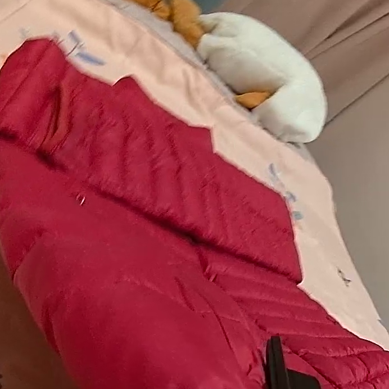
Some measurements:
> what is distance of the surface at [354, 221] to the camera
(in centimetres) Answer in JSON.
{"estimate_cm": 134.2}
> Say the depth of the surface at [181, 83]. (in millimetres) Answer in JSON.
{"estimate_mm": 715}
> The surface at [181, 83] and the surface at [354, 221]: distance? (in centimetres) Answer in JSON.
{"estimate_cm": 99.7}
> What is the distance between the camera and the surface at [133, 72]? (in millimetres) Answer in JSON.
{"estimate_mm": 640}
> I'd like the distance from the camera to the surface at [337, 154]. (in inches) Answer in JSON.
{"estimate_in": 62.3}
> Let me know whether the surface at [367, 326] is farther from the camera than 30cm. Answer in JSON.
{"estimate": true}
